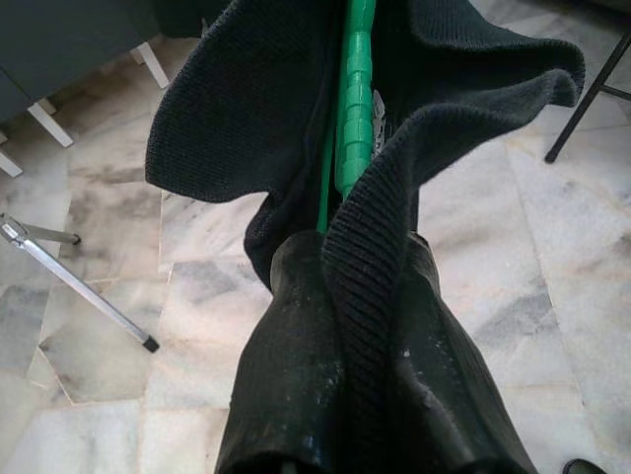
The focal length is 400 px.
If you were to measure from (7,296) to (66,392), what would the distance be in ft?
1.235

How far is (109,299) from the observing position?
99.6 centimetres

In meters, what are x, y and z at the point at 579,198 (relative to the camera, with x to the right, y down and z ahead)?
(0.599, -0.097, 0.909)

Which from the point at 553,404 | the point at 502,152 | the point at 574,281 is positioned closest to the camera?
the point at 553,404

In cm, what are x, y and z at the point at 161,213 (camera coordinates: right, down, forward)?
(-44.6, -7.7, 112.2)

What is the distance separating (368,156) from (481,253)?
861mm

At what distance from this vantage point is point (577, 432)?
682 millimetres

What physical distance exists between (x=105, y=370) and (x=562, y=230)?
1072 millimetres

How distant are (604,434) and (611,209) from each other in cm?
47.8

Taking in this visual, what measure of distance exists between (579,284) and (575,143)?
38.6 centimetres

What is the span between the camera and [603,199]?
89.7cm

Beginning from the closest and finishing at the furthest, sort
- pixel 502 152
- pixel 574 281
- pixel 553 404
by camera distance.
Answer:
pixel 553 404, pixel 574 281, pixel 502 152

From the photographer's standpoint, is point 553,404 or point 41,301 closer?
point 553,404

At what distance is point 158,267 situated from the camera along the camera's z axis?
1.024 metres

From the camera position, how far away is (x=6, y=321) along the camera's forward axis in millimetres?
1011

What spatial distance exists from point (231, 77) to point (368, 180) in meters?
0.045

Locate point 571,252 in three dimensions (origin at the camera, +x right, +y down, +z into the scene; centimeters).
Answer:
(54.3, 2.4, 85.2)

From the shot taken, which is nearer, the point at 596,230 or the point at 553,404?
the point at 553,404

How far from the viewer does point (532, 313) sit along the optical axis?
80.1cm

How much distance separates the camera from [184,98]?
8.0 centimetres

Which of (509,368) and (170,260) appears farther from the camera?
(170,260)

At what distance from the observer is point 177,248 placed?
41.11 inches

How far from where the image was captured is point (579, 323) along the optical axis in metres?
0.775
